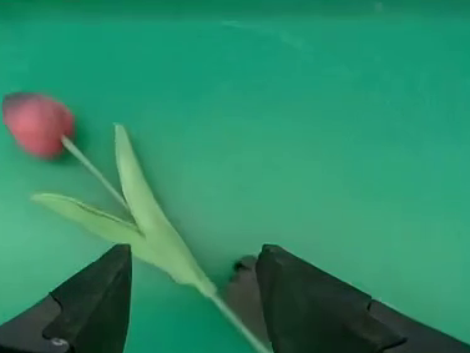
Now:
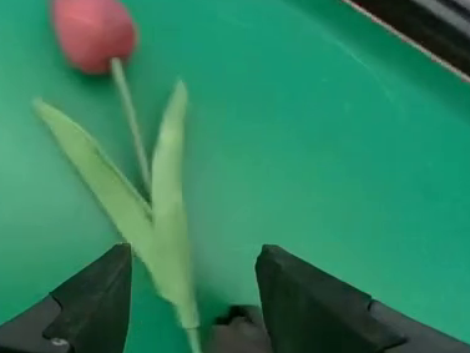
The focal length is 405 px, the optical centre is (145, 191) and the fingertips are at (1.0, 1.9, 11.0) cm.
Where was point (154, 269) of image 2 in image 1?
[162, 264]
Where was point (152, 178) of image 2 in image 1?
[129, 205]
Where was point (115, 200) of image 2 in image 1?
[113, 233]
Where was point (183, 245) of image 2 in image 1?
[178, 242]
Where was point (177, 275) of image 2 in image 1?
[184, 263]
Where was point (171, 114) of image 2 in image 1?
[119, 151]
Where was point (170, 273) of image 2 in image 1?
[177, 264]
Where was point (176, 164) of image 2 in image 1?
[141, 185]
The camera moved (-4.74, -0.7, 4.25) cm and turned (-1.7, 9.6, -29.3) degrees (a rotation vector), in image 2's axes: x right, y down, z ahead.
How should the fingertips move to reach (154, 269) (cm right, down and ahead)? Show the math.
Match in image 1: (162, 264)
Lens distortion: small
Corrected for the turn = (162, 264) rotated by (1.7, -9.6, 29.3) degrees = (61, 235)
Shift in x = 61 - 154 = -93 px
Pixels from centre = 61 - 145 = -84 px
Depth = (focal length * move right - pixels from centre * move ahead) / shift = (405 * (-4.74) - (-84) * 4.25) / (-93) = (-1919.7 - (-357)) / (-93) = -1562.7 / (-93) = 16.8 cm
Right of the camera = (x - centre x) * depth / focal length = (154 - 145) * 16.8 / 405 = 0.4 cm
Down from the camera = (y - centre y) * depth / focal length = (269 - 191) * 16.8 / 405 = 3.2 cm
Offset = (right, down, depth) - fingertips = (0.4, 3.2, 16.8) - (1.0, 1.9, 11.0) = (-0.6, 1.3, 5.8) cm
Between the fingers? no
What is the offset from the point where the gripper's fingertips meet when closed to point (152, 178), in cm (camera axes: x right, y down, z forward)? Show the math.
Match in image 1: (129, 205)
Lens distortion: small
Corrected for the turn = (129, 205) rotated by (1.7, -9.6, 29.3) degrees = (61, 167)
Shift in x = 61 - 152 = -91 px
Pixels from centre = 61 - 145 = -84 px
Depth = (focal length * move right - pixels from centre * move ahead) / shift = (405 * (-4.74) - (-84) * 4.25) / (-91) = (-1919.7 - (-357)) / (-91) = -1562.7 / (-91) = 17.2 cm
Right of the camera = (x - centre x) * depth / focal length = (152 - 145) * 17.2 / 405 = 0.3 cm
Down from the camera = (y - centre y) * depth / focal length = (178 - 191) * 17.2 / 405 = -0.6 cm
Offset = (right, down, depth) - fingertips = (0.3, -0.6, 17.2) - (1.0, 1.9, 11.0) = (-0.7, -2.5, 6.2) cm
Between the fingers? no
